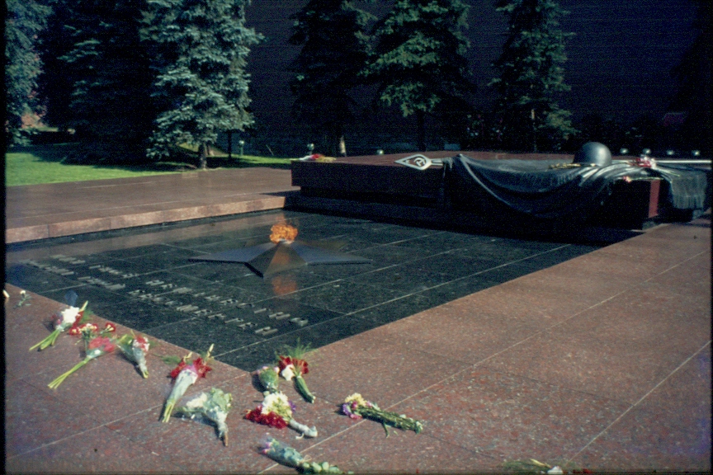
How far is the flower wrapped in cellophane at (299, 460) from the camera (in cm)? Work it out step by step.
Opposite edges: (264, 439), (344, 474)
Real size ≈ 34.8 cm
Size in pixels = √((344 - 264)² + (474 - 439)²) = 87 px
Focal length ≈ 660 px
Depth = focal length · real size / size in pixels = 660 · 34.8 / 87 = 264.0 cm
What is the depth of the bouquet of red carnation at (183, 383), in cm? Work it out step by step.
Opposite edges: (213, 343), (162, 421)
Real size ≈ 47.0 cm
Size in pixels = √((213 - 162)² + (421 - 343)²) = 93 px
Depth = focal length · real size / size in pixels = 660 · 47.0 / 93 = 333.5 cm
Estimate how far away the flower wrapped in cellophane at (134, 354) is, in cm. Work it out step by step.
Opposite edges: (118, 339), (148, 375)
Real size ≈ 25.9 cm
Size in pixels = √((148 - 118)² + (375 - 339)²) = 47 px
Depth = focal length · real size / size in pixels = 660 · 25.9 / 47 = 363.7 cm
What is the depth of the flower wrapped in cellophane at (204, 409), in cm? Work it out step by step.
Opposite edges: (176, 408), (228, 442)
Real size ≈ 27.9 cm
Size in pixels = √((228 - 176)² + (442 - 408)²) = 62 px
Depth = focal length · real size / size in pixels = 660 · 27.9 / 62 = 297.0 cm
